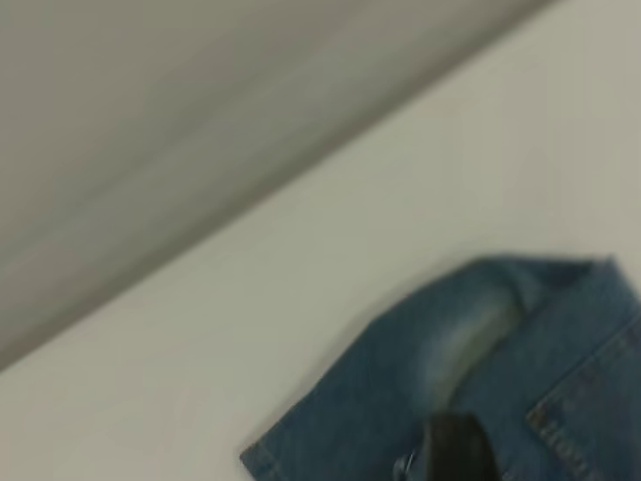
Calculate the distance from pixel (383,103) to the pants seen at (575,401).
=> Somewhere around 27.9 cm.
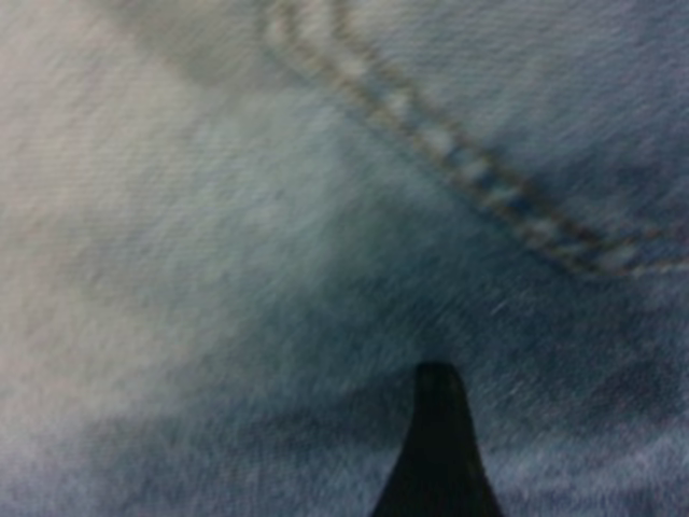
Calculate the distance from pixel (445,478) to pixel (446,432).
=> Somewhere around 1.2 cm.
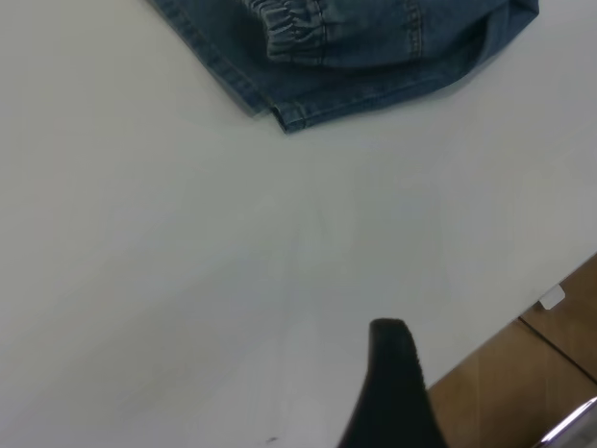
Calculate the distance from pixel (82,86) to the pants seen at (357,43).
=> Somewhere around 23.1 cm.
